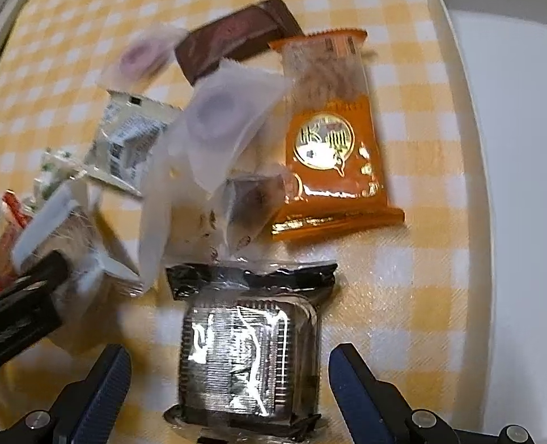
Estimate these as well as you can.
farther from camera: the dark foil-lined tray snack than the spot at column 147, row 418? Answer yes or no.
No
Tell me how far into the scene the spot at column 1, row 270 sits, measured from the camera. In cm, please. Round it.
Roughly 20 centimeters
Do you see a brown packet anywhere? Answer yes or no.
Yes
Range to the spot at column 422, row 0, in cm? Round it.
Roughly 20 centimeters
